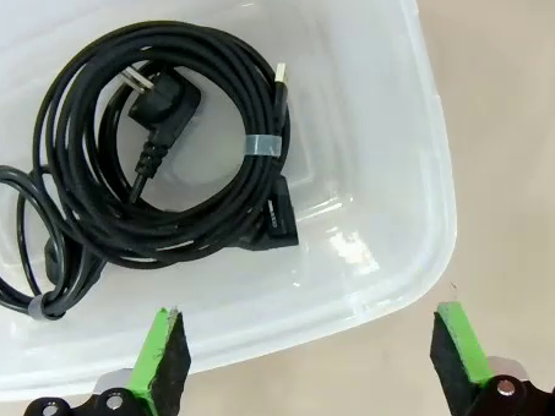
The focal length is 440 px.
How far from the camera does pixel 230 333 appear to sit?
0.206 metres

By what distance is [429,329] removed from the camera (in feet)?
1.056

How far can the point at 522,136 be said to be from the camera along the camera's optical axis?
288mm

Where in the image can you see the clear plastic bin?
(434, 144)

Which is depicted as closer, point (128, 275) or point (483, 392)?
point (483, 392)

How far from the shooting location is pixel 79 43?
0.251m

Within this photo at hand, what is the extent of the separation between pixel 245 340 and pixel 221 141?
12.7 cm

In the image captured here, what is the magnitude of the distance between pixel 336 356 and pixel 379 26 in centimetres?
24.3

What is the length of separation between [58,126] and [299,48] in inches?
5.85

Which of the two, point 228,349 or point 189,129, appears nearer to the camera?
point 228,349

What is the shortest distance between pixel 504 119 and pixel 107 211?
0.266m

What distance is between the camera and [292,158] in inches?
10.94

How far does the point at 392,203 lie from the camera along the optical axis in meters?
0.227

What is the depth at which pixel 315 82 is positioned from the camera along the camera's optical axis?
26.6 cm

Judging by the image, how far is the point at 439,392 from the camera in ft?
1.109

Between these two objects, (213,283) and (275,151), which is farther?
(213,283)

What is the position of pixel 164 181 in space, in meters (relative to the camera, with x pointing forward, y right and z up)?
(0.278, -0.072, 0.017)

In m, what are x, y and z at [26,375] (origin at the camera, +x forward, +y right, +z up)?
(0.208, -0.141, -0.093)
